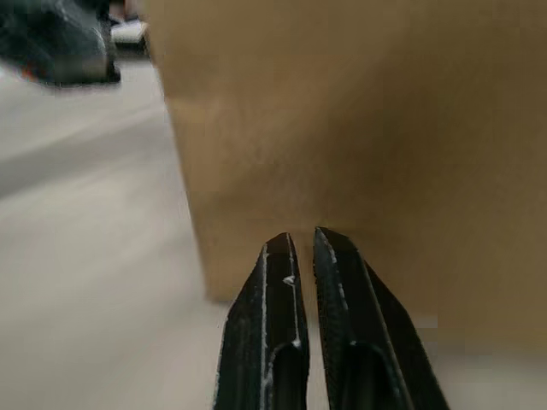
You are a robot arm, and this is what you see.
the spot at [283, 56] range from camera (millimetres)	82
the spot at [354, 184] camera depth (millimetres)	90
farther target (the spot at [260, 266], the spot at [232, 151])	spot at [232, 151]
the spot at [347, 90] camera distance (millimetres)	79
